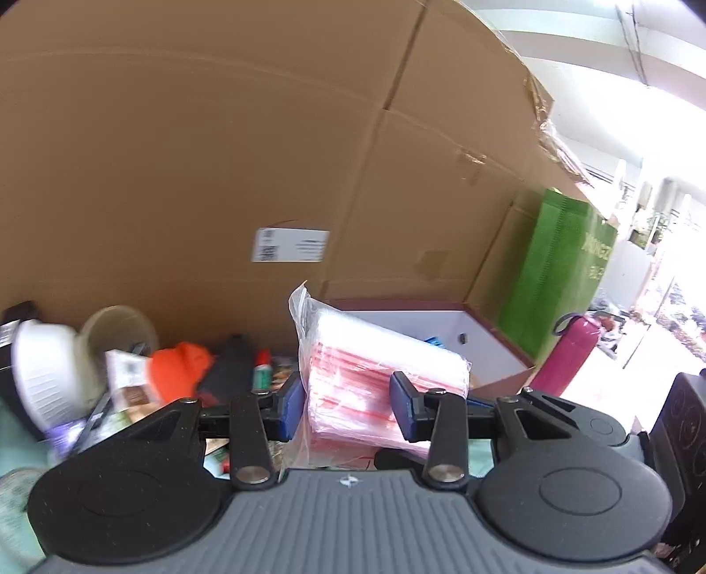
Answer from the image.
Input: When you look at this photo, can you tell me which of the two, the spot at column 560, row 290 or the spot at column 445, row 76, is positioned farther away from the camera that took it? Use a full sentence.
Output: Looking at the spot at column 560, row 290 and the spot at column 445, row 76, the one further back is the spot at column 560, row 290.
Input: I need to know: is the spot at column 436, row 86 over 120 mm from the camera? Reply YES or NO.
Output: YES
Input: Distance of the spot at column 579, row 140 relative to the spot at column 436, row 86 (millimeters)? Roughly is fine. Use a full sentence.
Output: The spot at column 436, row 86 and the spot at column 579, row 140 are 3039 mm apart.
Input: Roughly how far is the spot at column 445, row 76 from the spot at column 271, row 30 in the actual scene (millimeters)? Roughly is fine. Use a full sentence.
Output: Between the spot at column 445, row 76 and the spot at column 271, row 30, the distance is 205 mm.
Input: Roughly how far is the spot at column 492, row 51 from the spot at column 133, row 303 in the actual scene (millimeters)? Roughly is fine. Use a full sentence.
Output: The distance separating the spot at column 492, row 51 and the spot at column 133, row 303 is roughly 519 mm.
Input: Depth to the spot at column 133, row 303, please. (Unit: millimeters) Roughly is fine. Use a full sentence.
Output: From where the picture was taken, the spot at column 133, row 303 is about 284 mm away.
